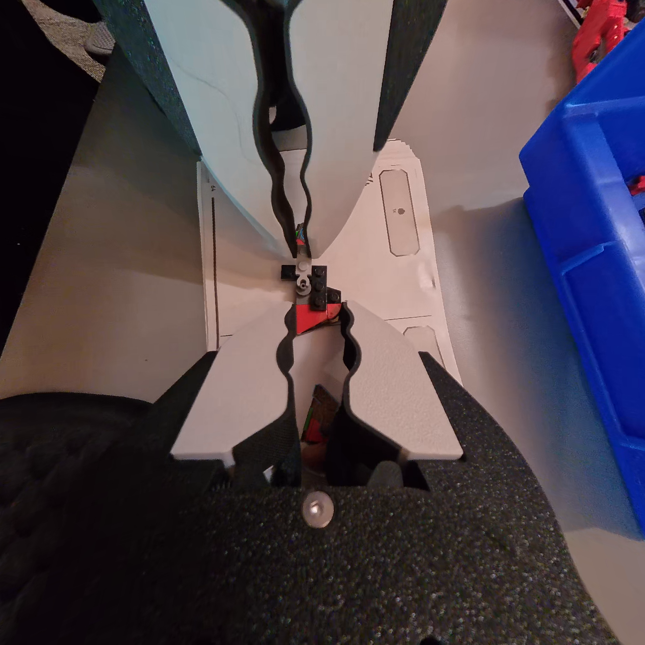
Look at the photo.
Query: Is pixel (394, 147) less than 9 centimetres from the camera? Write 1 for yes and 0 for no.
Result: 0
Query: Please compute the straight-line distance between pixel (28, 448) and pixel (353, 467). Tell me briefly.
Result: Around 14.4 centimetres, point to point.
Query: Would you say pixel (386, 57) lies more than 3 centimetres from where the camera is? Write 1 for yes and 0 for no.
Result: 1
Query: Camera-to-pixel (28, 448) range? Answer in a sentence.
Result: Pixel (28, 448) sits about 11.8 centimetres away.
